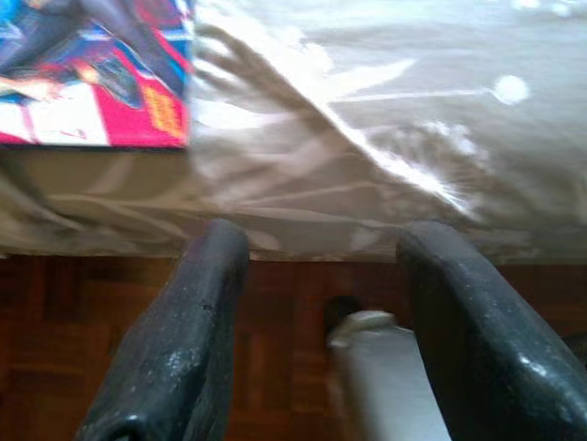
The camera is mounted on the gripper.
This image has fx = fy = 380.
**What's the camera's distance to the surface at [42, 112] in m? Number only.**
0.227

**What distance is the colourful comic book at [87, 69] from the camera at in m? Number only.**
0.228

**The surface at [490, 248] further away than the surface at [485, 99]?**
yes

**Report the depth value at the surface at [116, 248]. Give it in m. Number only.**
0.302

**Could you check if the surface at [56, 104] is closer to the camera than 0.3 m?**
yes

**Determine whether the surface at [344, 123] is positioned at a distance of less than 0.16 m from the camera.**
no

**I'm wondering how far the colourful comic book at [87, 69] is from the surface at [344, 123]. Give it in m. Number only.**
0.160

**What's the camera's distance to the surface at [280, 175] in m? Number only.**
0.245

